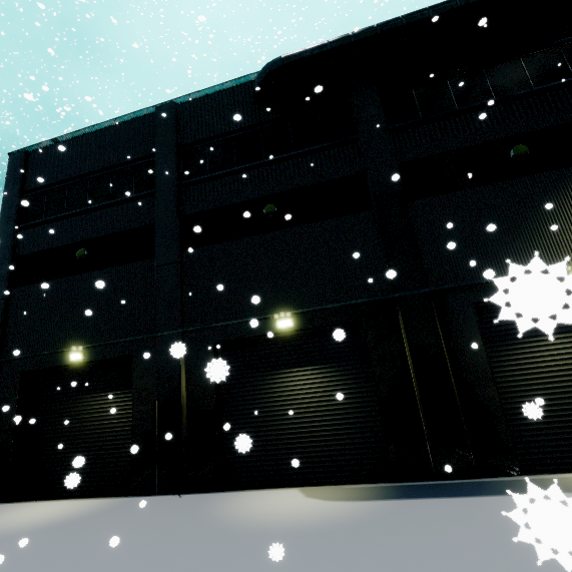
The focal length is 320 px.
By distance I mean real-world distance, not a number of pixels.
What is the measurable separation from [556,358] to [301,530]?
793cm

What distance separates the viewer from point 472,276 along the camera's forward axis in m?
9.45

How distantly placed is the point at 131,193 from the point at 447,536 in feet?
47.8

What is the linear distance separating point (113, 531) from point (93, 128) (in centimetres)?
1551

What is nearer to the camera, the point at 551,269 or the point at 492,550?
the point at 551,269

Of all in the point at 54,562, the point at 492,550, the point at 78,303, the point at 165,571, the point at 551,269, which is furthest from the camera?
the point at 78,303

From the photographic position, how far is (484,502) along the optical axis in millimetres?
6672

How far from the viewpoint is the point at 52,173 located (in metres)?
14.5

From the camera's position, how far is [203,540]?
6341 millimetres

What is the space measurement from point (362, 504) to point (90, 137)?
17506 mm

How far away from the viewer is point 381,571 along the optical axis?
4.73 m

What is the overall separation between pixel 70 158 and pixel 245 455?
48.6ft

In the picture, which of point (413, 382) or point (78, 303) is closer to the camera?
point (413, 382)

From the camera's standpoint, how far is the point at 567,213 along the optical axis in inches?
368

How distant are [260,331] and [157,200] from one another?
6725 millimetres

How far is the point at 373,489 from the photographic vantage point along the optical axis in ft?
26.6

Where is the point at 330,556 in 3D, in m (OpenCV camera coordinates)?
(0.71, 4.44, 5.27)

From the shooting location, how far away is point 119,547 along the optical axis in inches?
253

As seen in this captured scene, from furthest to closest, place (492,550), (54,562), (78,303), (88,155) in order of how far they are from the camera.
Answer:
(88,155) → (78,303) → (54,562) → (492,550)

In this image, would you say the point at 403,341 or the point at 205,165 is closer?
the point at 403,341

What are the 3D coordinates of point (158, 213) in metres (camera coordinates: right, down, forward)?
(-4.95, -2.79, 12.31)

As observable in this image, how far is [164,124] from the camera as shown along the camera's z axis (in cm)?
1344

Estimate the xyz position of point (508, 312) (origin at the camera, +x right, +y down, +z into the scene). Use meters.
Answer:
(0.58, 0.07, 0.85)
